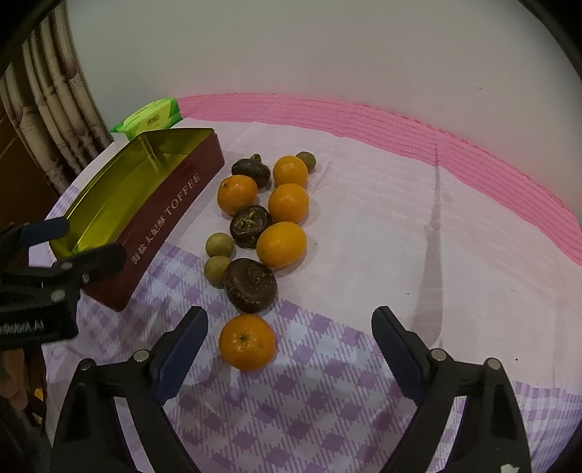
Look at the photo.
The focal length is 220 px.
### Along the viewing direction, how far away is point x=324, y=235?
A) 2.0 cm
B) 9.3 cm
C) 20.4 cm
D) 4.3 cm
C

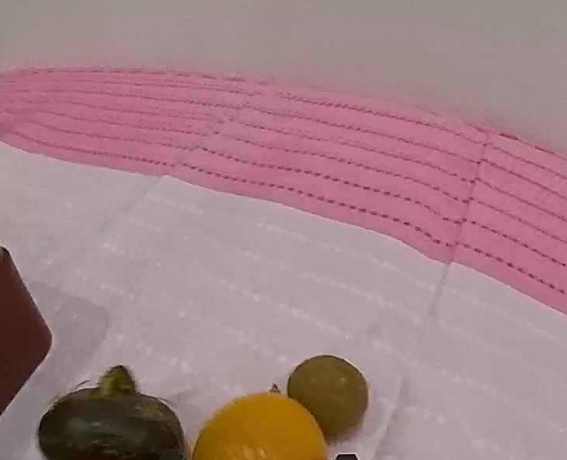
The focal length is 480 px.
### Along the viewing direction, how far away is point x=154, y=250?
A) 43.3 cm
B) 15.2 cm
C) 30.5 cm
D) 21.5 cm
D

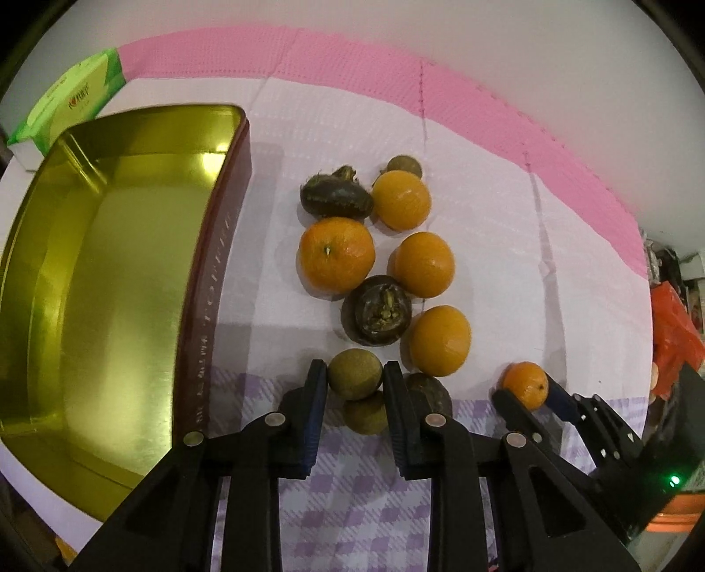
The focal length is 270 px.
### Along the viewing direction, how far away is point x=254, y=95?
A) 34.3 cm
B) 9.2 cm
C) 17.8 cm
C

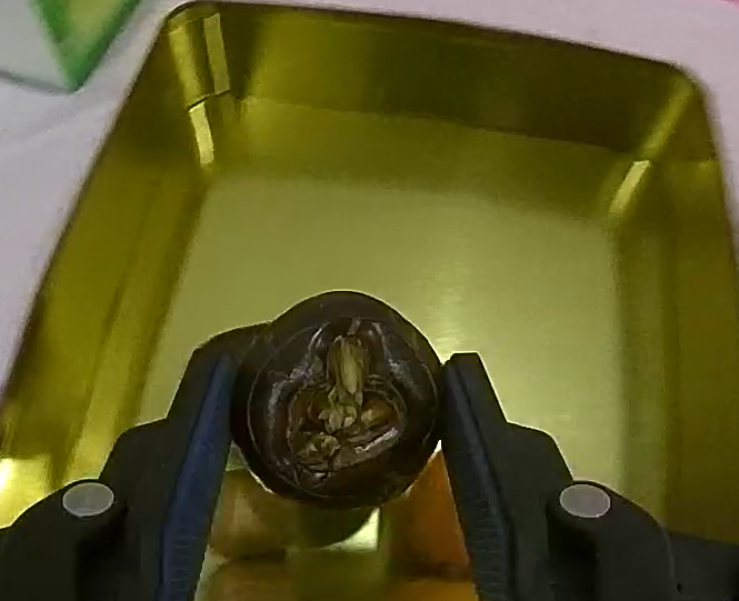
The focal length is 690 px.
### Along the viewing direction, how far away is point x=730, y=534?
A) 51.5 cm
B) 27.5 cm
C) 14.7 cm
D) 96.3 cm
C

